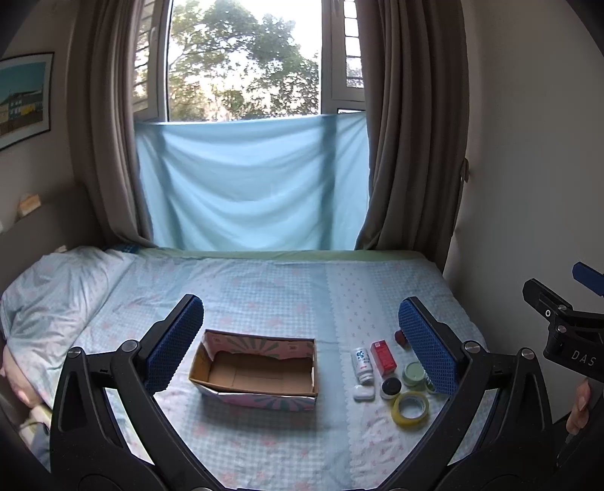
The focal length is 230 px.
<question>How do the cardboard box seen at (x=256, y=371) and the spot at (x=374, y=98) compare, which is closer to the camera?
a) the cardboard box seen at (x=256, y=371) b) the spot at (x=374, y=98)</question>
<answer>a)</answer>
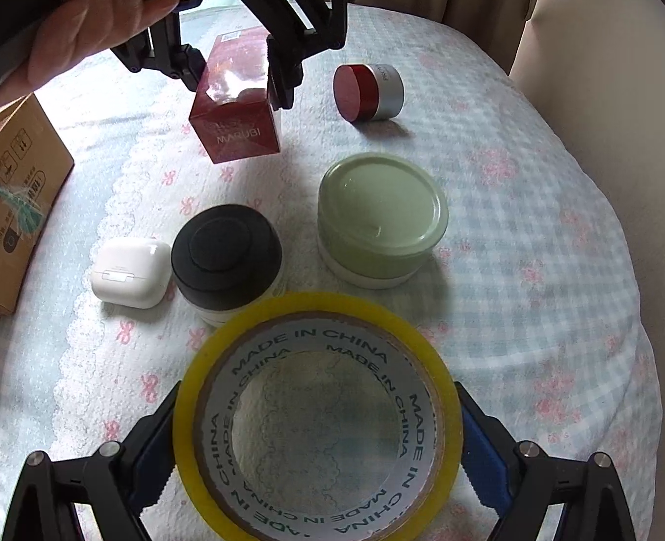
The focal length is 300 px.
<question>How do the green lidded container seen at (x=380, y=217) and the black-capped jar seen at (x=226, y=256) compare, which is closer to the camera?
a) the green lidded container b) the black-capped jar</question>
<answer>b)</answer>
